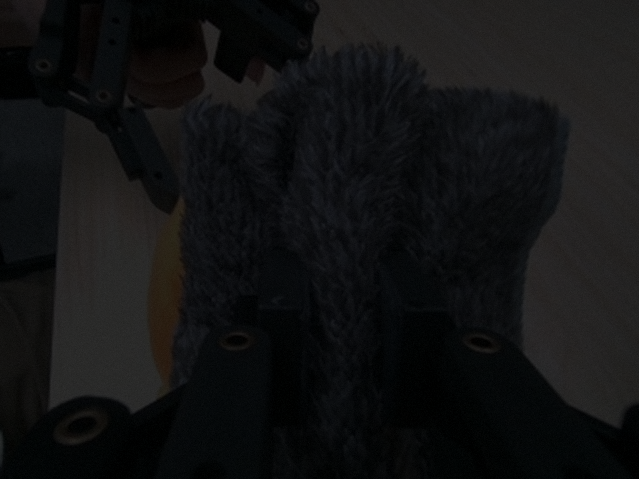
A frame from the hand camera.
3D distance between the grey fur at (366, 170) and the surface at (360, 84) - 0.6in.
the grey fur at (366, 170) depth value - 3.4in.
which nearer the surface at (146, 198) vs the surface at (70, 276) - The surface at (70, 276).
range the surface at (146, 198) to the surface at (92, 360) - 4.5in.
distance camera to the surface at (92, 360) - 8.3in.
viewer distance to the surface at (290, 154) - 3.6in.
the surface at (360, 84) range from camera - 3.3in.
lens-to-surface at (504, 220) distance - 3.8in.
